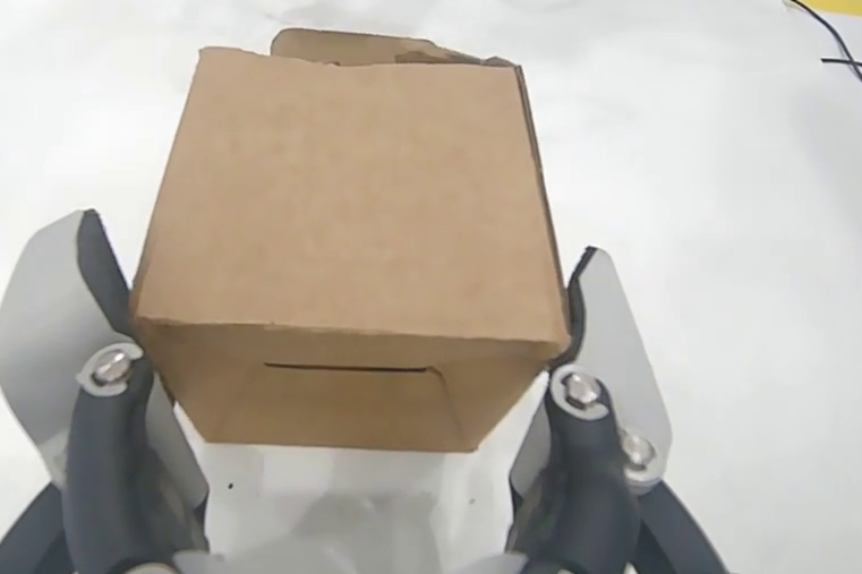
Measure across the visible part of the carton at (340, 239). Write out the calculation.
Actual size ≈ 7.6 cm
Edge pixels: (147, 231), (558, 250)
Size in the image = sqrt((558 - 147)^2 + (250 - 231)^2) = 411 px
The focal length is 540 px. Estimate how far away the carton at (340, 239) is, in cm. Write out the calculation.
Depth = focal length * actual size / size in the image = 540 * 7.6 / 411 = 10.0 cm
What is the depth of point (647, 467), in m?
0.08
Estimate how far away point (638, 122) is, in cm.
24.8
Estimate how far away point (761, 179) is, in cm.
23.3
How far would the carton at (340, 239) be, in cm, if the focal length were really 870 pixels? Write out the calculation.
Depth = focal length * actual size / size in the image = 870 * 7.6 / 411 = 16.1 cm
